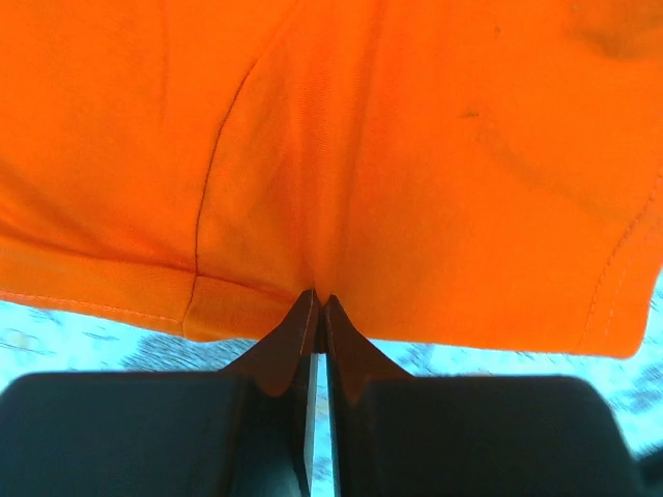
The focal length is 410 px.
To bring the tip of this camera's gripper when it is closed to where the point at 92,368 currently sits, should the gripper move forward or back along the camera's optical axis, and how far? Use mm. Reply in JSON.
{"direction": "forward", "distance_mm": 22}

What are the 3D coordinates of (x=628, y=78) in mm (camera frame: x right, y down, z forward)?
(92, -52, 121)

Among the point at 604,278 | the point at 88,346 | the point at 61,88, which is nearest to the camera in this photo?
the point at 61,88

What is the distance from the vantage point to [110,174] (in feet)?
0.433

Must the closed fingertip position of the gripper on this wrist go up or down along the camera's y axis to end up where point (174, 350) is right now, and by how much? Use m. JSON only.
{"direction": "down", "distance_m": 0.022}

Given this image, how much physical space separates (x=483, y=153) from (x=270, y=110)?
6.9 centimetres

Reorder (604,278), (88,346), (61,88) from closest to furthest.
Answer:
(61,88) < (604,278) < (88,346)

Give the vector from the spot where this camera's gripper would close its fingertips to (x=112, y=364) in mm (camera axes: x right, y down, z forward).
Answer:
(-88, 30, 21)

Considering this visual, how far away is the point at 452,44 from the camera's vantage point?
11.8 centimetres

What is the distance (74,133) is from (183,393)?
0.128 m

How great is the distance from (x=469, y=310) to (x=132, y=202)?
12.5cm

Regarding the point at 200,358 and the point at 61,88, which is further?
the point at 200,358

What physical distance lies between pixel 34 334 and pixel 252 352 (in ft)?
0.415

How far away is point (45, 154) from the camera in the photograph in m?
0.130

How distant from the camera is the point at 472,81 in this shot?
4.81 inches

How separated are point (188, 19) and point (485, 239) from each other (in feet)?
0.385

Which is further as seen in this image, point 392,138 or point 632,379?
point 632,379

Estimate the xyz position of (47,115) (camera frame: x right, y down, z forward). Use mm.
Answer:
(-87, -43, 127)

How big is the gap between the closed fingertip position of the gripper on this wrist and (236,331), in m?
0.033

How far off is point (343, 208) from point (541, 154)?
6.6 centimetres

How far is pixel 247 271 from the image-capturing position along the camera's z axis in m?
0.144

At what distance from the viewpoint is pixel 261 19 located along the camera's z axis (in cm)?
11.7

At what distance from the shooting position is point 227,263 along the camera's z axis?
143 mm

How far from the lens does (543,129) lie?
4.99 inches

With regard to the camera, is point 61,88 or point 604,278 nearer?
point 61,88

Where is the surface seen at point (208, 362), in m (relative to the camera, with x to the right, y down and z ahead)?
(-0.048, 0.046, 0.169)

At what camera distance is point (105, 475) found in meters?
0.029
